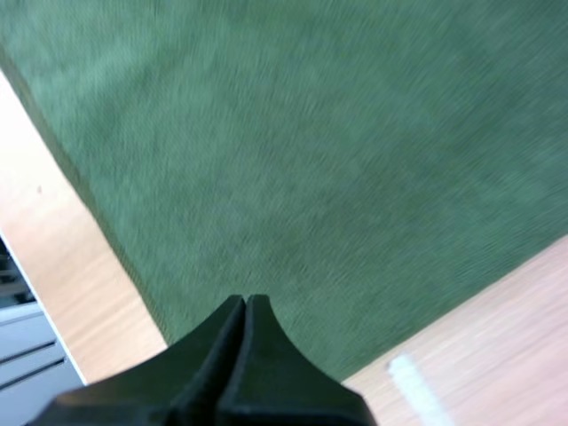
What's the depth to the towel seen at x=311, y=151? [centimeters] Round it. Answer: ~15 cm
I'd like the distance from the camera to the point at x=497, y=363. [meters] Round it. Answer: ~0.14 m
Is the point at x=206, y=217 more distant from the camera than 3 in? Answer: yes
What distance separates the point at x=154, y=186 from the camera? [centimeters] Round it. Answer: ~16 cm
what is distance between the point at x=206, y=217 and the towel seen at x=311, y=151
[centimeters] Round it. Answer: ~6 cm
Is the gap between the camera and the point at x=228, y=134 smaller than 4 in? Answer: no
